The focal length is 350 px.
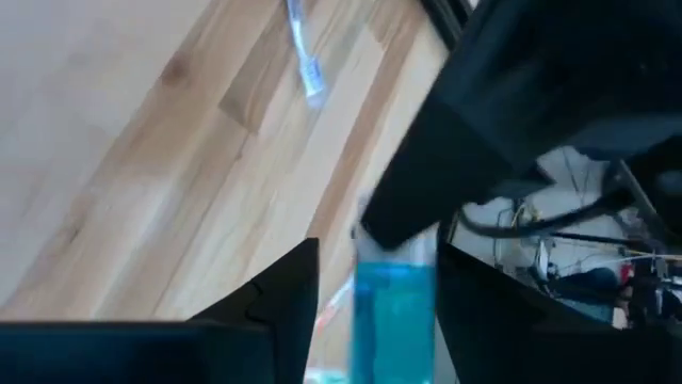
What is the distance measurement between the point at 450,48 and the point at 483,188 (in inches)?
19.10

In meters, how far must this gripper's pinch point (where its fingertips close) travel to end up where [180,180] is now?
0.190

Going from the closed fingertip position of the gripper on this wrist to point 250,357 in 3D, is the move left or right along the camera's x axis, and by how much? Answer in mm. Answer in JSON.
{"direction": "left", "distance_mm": 23}

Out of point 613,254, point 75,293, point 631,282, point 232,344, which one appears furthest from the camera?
point 613,254

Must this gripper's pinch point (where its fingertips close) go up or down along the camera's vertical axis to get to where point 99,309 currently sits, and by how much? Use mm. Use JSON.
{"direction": "down", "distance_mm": 56}

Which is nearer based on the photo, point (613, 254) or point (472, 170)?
point (472, 170)

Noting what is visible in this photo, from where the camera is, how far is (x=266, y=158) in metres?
0.298

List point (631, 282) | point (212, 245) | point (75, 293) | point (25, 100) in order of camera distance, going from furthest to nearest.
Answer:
point (631, 282)
point (212, 245)
point (75, 293)
point (25, 100)

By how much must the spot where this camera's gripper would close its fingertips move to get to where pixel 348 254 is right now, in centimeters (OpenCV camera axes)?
(-0.2, 4.8, 26.8)

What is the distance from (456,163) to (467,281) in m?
0.027

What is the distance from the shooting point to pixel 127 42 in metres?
0.220

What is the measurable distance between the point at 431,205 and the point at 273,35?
0.266 m

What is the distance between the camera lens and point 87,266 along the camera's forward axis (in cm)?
21.2

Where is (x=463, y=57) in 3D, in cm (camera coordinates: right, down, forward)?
(3.0, -3.3, 8.3)

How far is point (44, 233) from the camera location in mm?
196

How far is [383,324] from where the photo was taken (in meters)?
0.083

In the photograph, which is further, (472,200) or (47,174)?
(47,174)

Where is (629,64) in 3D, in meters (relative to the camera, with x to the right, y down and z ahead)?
(0.064, -0.029, 0.076)

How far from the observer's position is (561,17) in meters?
0.080

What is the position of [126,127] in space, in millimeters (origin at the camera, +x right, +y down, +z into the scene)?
(-139, -42, 223)

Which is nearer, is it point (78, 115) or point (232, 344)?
point (232, 344)

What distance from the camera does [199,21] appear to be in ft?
0.827

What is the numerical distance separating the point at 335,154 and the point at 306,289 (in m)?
0.280

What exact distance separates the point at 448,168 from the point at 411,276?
0.028 meters

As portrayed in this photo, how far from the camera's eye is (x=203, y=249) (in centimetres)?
26.3

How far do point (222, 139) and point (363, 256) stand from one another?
21.5 centimetres

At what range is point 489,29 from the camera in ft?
0.272
